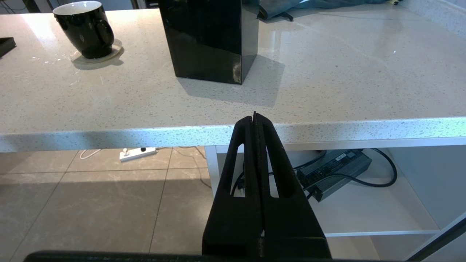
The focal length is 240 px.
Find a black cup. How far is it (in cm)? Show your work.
Position in the image: (87, 29)
Edge pixels: (67, 37), (107, 21)
Span in pixels = √((107 − 67)² + (37 − 21)²) = 43 px
True span ≈ 8.3 cm
Depth = focal length × true span ÷ span in pixels = 240 × 8.3 ÷ 43 = 46.3 cm
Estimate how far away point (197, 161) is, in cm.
130.0
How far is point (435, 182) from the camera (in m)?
0.575
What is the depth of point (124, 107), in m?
0.357
